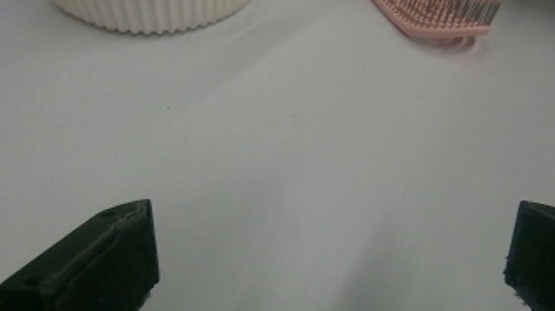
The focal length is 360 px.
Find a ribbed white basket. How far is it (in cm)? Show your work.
Location: (147, 10)
Endpoints: (64, 10), (234, 10)
Span in the image = 234 - 64 = 170 px
Real span ~ 10.2 cm
Distance from the camera = focal length * real span / span in the image = 360 * 10.2 / 170 = 21.6 cm
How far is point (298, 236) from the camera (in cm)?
15.8
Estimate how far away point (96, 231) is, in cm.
7.3
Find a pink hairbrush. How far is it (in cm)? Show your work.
Location: (438, 14)
Endpoints: (385, 14), (495, 14)
Span in the image = 495 - 385 = 110 px
Real span ~ 9.2 cm
Distance from the camera = focal length * real span / span in the image = 360 * 9.2 / 110 = 30.1 cm
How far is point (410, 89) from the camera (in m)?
0.236
